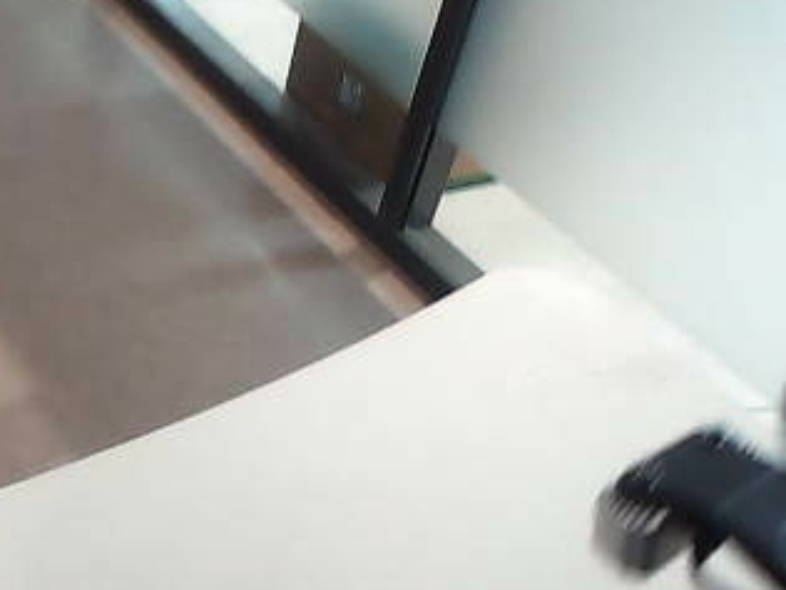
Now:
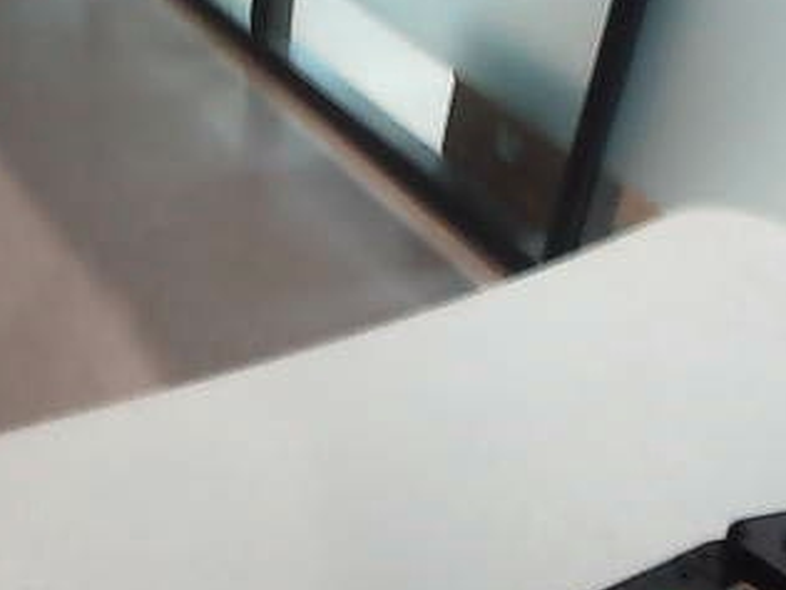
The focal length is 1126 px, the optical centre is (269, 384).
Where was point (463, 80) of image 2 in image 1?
[307, 21]
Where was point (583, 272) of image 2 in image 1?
[403, 342]
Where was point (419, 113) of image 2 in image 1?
[263, 48]
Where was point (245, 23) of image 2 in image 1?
out of view
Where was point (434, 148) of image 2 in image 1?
[277, 86]
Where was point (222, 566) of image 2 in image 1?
out of view
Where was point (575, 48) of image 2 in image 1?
[418, 7]
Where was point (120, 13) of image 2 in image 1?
out of view
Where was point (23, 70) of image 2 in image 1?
out of view
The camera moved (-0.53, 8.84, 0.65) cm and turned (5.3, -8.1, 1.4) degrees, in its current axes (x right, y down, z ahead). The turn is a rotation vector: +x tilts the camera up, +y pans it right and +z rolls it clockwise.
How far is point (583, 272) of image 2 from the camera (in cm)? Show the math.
Same point in image 1: (403, 342)
Lens distortion: small
Without the rotation = (403, 342) rotated by (-5.3, 8.1, -1.4) degrees = (569, 441)
Parallax in y = 441 - 272 = 169 px
Pixels from centre = 441 - 384 = 57 px
Depth = (focal length * move down - pixels from centre * move ahead) / parallax = (1126 * 8.84 - 57 * 0.65) / 169 = (9953.84 - 37.05) / 169 = 9916.79 / 169 = 58.7 cm
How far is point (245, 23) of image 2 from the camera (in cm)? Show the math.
Same point in image 1: out of view, so can't triangulate
Depth ≈ 270.3 cm
